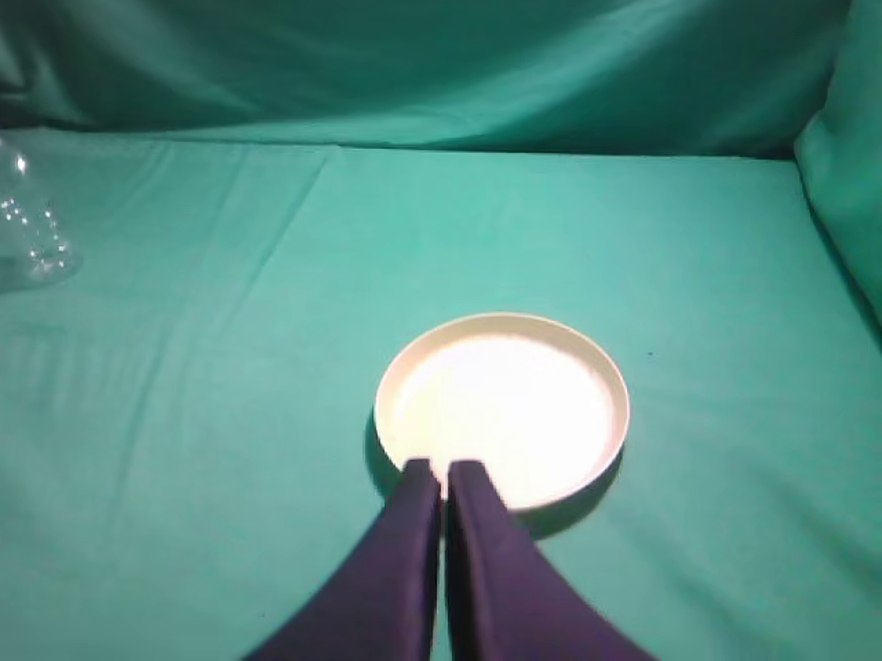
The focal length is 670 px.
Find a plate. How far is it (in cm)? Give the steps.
Pixel: (510, 391)
Opposite edges: (381, 379), (623, 436)
Size in pixels = √((623 − 381)² + (436 − 379)²) = 249 px
Physical size ≈ 18.4 cm
Distance from the camera = focal length × physical size / size in pixels = 670 × 18.4 / 249 = 49.5 cm
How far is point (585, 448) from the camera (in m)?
0.482
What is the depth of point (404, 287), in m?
0.640
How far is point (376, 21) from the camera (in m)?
0.770
